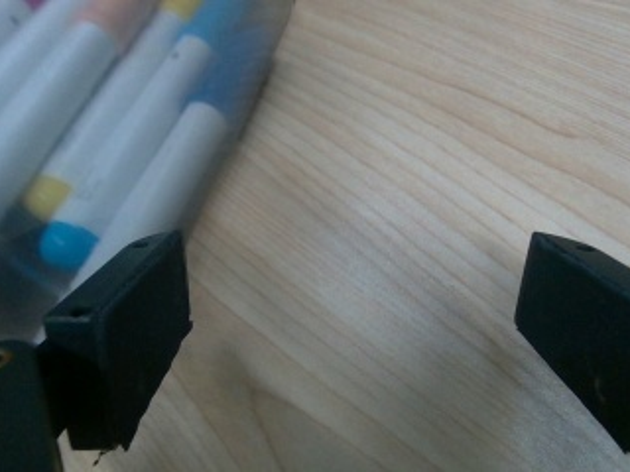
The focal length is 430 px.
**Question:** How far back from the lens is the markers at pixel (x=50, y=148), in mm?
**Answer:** 124mm

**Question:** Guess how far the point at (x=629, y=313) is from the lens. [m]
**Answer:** 0.07m

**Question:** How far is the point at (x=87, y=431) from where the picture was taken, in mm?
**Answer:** 64mm

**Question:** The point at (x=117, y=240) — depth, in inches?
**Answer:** 4in

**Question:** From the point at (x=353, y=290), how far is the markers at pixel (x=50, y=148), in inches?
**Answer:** 4in

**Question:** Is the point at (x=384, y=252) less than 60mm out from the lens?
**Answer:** No

